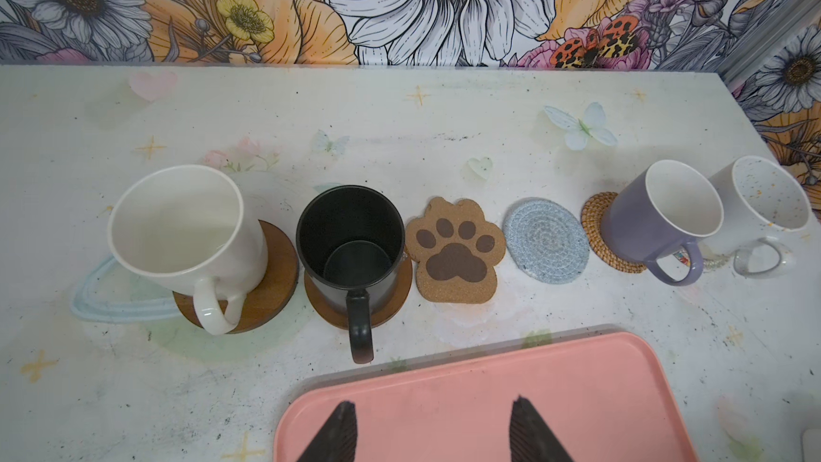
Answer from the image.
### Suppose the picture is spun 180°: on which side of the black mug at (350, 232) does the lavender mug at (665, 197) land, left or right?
Left.

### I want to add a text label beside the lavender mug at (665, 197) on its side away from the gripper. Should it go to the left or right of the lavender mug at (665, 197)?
Right.

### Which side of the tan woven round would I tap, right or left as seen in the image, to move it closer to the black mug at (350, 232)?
Right.

